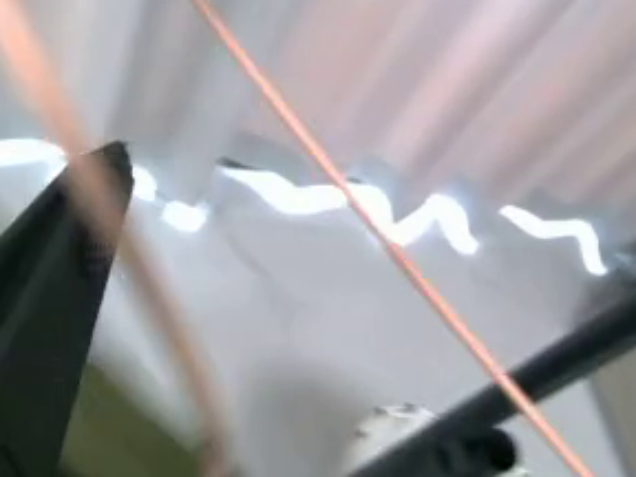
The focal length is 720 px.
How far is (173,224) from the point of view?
1288mm

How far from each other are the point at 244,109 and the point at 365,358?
1.657 feet

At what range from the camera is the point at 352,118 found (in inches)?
48.48

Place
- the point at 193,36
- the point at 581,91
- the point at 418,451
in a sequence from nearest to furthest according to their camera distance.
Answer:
the point at 418,451
the point at 193,36
the point at 581,91

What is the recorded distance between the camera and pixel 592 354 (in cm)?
35.6

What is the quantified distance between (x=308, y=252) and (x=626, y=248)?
2.683ft

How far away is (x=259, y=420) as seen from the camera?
117.0cm

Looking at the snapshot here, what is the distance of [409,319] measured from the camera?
140.4cm

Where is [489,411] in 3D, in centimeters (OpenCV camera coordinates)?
(9.8, 9.8, 41.4)

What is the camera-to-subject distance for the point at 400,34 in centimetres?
107.5

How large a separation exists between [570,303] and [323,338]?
2.170ft

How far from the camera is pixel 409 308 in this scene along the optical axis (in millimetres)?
1417

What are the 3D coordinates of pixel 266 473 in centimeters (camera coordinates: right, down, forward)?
(-7.8, 35.8, 113.2)

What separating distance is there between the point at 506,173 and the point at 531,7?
43.6 centimetres

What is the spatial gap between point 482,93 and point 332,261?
1.400 ft

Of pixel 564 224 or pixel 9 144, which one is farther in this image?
pixel 564 224

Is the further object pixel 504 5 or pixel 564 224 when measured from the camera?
pixel 564 224

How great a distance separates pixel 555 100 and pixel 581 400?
2.129 ft

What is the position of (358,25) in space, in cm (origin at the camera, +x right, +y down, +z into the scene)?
(6.2, -32.0, 105.1)

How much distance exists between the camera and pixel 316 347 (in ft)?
4.21

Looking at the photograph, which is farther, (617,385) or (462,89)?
(617,385)

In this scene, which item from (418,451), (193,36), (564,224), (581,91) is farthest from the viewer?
(564,224)

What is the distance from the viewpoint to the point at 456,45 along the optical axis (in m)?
1.11
